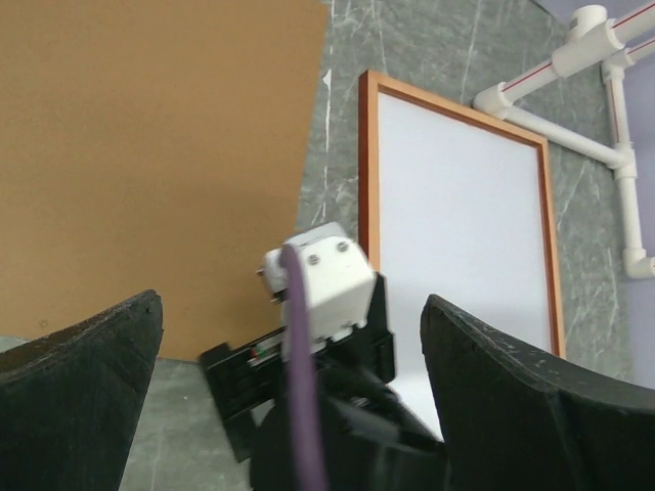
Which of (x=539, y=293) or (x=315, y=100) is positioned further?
(x=539, y=293)

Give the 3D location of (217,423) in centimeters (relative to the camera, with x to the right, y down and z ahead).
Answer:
(-9.4, 15.2, 36.9)

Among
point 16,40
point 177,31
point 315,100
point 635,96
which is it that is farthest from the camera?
point 635,96

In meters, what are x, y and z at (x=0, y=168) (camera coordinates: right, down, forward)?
(-0.242, -0.057, 0.313)

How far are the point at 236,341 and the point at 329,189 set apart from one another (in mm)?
184

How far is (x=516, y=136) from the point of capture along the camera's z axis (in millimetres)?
642

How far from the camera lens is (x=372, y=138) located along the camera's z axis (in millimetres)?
490

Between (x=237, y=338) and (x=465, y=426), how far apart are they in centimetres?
30.3

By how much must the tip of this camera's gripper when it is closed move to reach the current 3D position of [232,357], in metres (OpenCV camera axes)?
(-0.045, 0.049, 0.114)

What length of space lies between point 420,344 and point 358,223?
151 mm

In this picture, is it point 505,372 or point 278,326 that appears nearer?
point 505,372

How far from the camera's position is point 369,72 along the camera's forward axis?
50.6cm

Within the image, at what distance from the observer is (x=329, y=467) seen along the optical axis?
6.43 inches

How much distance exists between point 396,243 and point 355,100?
17.0 centimetres

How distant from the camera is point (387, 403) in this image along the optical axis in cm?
24.4

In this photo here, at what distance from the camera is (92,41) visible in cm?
36.2

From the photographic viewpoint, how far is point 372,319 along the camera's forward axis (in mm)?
325

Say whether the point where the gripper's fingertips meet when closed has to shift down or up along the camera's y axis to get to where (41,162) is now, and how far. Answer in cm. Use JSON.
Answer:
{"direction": "up", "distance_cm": 8.3}

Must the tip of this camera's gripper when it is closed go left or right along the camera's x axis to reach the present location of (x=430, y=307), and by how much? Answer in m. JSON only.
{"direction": "right", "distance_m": 0.045}

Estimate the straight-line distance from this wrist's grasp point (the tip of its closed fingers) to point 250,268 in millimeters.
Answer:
262

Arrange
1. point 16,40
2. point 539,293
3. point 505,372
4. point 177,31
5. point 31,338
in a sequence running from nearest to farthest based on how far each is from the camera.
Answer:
point 505,372, point 31,338, point 16,40, point 177,31, point 539,293

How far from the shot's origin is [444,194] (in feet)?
1.83

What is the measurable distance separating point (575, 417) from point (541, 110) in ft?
2.48

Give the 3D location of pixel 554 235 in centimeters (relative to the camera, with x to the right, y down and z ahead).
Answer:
(33.0, -1.4, 65.5)

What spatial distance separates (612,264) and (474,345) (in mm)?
787

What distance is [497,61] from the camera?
26.45 inches

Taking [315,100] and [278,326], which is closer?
[278,326]
